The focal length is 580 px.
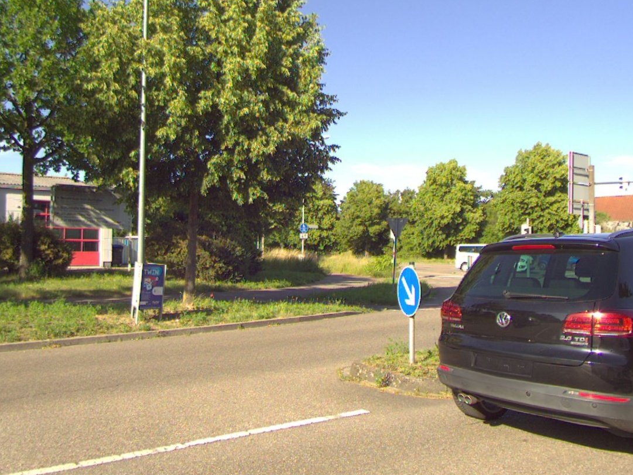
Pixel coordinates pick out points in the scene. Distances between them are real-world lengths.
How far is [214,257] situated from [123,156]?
32.0 feet

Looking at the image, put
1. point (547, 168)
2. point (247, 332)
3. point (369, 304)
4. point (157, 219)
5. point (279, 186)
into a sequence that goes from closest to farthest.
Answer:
point (247, 332)
point (279, 186)
point (369, 304)
point (157, 219)
point (547, 168)

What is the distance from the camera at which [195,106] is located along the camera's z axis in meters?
11.5

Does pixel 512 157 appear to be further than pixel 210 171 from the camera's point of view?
Yes

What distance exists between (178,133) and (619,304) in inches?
404

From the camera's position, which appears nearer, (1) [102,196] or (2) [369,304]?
(2) [369,304]

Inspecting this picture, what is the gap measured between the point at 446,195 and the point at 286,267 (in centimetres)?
4437

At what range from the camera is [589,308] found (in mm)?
4178

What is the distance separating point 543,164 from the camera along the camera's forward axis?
208ft

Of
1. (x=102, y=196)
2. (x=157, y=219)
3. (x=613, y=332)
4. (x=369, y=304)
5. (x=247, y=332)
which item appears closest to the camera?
(x=613, y=332)

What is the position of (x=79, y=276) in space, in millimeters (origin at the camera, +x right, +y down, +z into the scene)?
(-8184, 1294, 19074)

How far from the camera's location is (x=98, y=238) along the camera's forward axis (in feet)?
102

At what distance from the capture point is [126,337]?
9.85 meters

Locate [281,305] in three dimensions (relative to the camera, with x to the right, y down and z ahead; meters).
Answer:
(-0.89, 1.64, 14.42)

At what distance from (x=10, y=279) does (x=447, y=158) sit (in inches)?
2463

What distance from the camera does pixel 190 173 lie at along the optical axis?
13.3 metres

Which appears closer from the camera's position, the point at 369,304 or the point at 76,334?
the point at 76,334

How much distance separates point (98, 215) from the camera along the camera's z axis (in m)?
22.1

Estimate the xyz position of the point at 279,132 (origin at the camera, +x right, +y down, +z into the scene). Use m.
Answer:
(-0.81, -2.13, 12.14)

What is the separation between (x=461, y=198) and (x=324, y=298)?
55925 millimetres

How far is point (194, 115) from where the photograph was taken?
40.9 feet

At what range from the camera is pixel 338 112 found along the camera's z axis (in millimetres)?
13378

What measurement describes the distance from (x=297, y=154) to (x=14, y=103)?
10.9 meters
